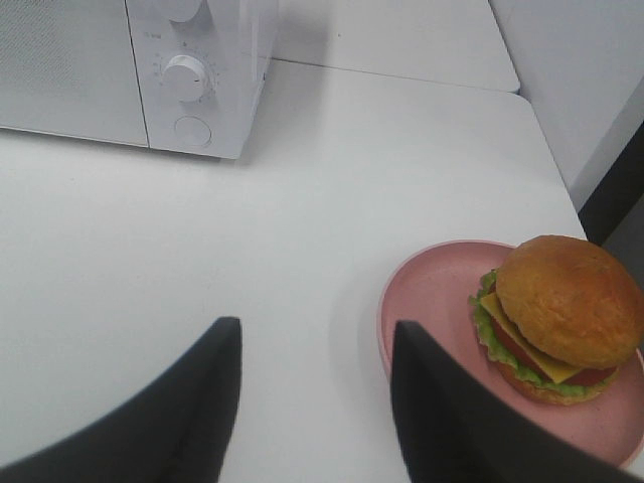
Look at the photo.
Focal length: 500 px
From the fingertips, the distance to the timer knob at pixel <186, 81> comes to 371 mm.
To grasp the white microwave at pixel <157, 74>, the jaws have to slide left.
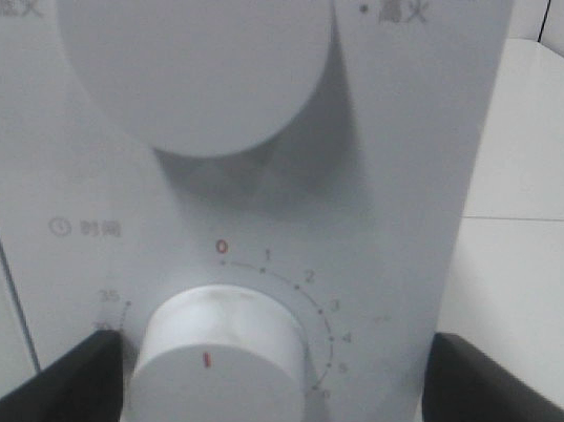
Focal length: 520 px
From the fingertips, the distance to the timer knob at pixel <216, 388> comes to 20 mm.
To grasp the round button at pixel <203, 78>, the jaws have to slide left.
